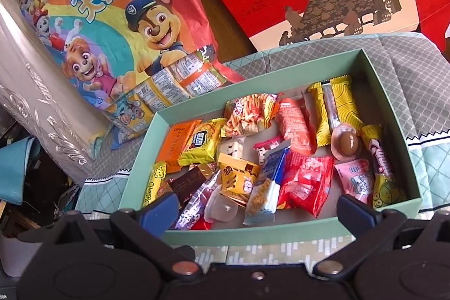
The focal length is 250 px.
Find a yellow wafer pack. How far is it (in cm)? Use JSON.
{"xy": [346, 102], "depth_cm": 31.1}
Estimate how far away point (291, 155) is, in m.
0.275
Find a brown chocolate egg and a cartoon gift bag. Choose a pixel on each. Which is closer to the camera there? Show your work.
Brown chocolate egg: pixel (346, 143), depth ≈ 27.7 cm
Cartoon gift bag: pixel (114, 10), depth ≈ 37.1 cm
Compare the depths: 27.7 < 37.1
Answer: brown chocolate egg
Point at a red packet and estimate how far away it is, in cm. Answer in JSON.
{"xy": [305, 182], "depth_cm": 25.4}
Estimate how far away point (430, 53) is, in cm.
32.9
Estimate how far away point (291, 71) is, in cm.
36.2
